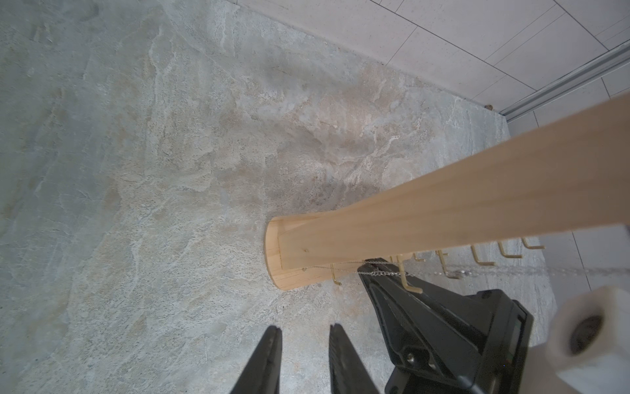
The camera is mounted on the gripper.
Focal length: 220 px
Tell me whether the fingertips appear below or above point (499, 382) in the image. above
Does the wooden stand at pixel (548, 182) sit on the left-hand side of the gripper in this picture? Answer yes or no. no
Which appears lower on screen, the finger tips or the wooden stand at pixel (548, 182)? the finger tips
